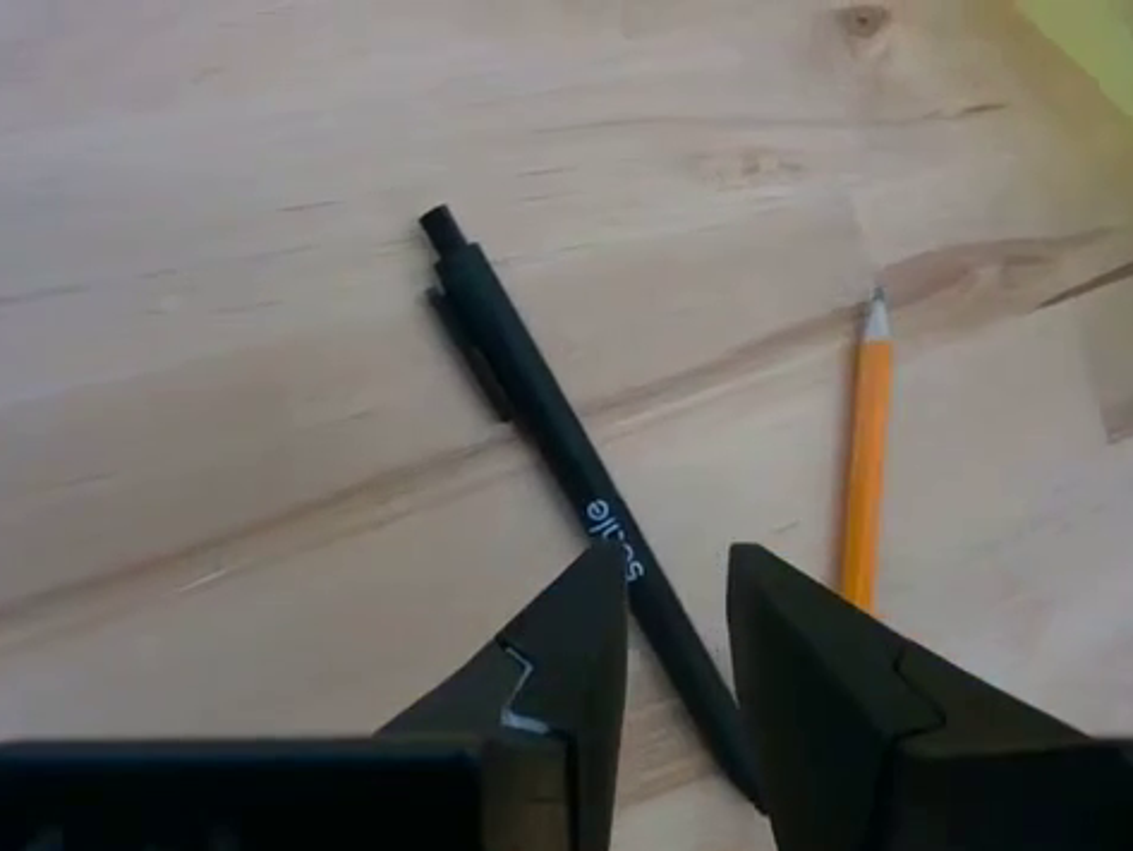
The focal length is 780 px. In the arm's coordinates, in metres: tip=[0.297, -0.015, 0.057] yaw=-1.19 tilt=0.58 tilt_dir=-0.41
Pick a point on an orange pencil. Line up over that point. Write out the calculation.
Orange pencil: pixel (865, 456)
Spot straight below the gripper: (545, 546)
Error right in the image ≈ 0.080 m
Error up in the image ≈ 0.019 m
Image right, in the arm's axes = (cos(yaw), sin(yaw)) = (cos(-1.19), sin(-1.19)) = (0.372, -0.928)
Image up, in the arm's axes = (-sin(yaw), cos(yaw)) = (0.928, 0.372)
Move = error right · image right + error up · image up = 0.080 · (0.372, -0.928) + 0.019 · (0.928, 0.372) = (0.047, -0.067) m
Target = tip + move = (0.297, -0.015) + (0.047, -0.067) = (0.344, -0.082) m
Length of the move = √(0.047² + (-0.067)²) = 0.082 m
Lined up already (within 0.02 m)? 0.082 ≥ 0.02, so no
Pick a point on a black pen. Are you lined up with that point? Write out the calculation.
Black pen: pixel (554, 432)
Spot straight below the gripper: (545, 546)
Error right in the image ≈ 0.001 m
Error up in the image ≈ 0.023 m
Image right, in the arm's axes = (cos(yaw), sin(yaw)) = (cos(-1.19), sin(-1.19)) = (0.372, -0.928)
Image up, in the arm's axes = (-sin(yaw), cos(yaw)) = (0.928, 0.372)
Move = error right · image right + error up · image up = 0.001 · (0.372, -0.928) + 0.023 · (0.928, 0.372) = (0.022, 0.008) m
Target = tip + move = (0.297, -0.015) + (0.022, 0.008) = (0.319, -0.007) m
Length of the move = √(0.022² + 0.008²) = 0.023 m
Lined up (within 0.02 m)? 0.023 ≥ 0.02, so no
